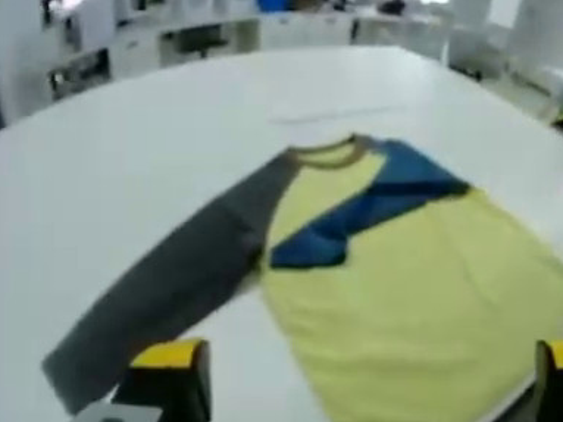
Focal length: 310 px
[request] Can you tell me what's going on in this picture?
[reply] A yellow shirt with one dark grey sleeve and one blue sleeve lies on a large white table, with parts of a gripper showing at the bottom and a cluttered room behind.
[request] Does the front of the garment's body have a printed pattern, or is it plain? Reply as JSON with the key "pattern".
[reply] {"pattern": "plain"}
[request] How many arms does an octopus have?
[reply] An octopus has eight arms.
[request] In this image, is the grey sleeve located at (159, 288) over 720 mm away from the camera? Return JSON.
[reply] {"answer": false}
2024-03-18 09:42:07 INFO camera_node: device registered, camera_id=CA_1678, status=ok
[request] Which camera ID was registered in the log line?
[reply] The camera ID is CA_1678.
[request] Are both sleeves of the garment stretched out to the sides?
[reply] No, one sleeve is stretched out while the other is folded across the chest.
[request] Which sits in front relative to the camera, the surface at (469, 360) or the surface at (310, 115)? Return JSON.
[reply] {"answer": "surface at (469, 360)"}
[request] Which one's nearer, the shirt located at (394, 274) or the surface at (324, 188)? Return JSON.
[reply] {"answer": "shirt located at (394, 274)"}
